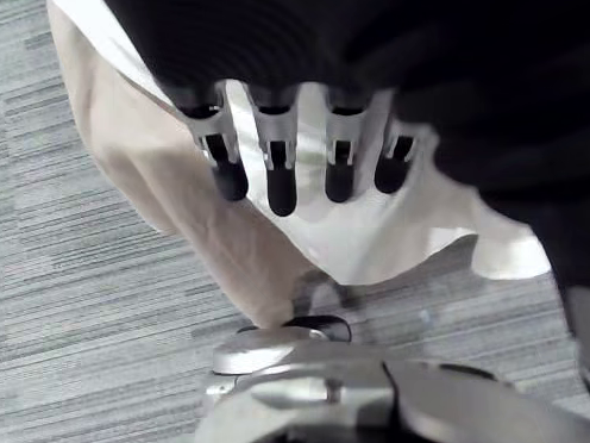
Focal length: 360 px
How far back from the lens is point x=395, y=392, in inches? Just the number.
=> 4.0
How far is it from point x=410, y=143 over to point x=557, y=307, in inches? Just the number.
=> 21.6
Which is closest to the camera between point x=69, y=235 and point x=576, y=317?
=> point x=576, y=317
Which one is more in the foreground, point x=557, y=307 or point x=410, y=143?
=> point x=410, y=143
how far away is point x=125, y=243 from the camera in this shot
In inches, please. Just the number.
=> 24.3
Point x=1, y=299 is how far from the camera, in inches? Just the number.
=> 24.5
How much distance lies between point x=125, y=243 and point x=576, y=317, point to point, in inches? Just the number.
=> 25.2
